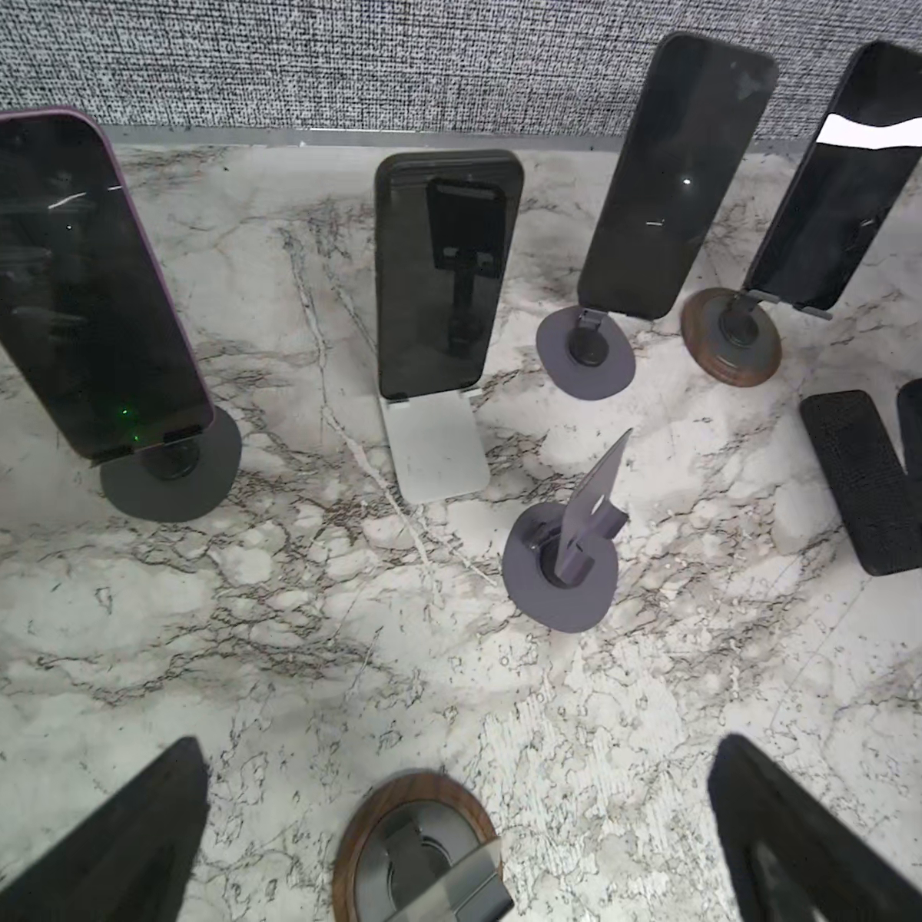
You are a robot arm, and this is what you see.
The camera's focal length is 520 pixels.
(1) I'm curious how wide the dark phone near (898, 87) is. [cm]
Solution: Probably around 7.1 cm.
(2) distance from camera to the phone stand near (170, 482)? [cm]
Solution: I'd estimate 33.4 cm.
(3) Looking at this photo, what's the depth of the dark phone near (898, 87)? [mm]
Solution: 325 mm or so.
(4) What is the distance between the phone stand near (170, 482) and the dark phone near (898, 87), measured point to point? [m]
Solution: Somewhere around 0.520 m.
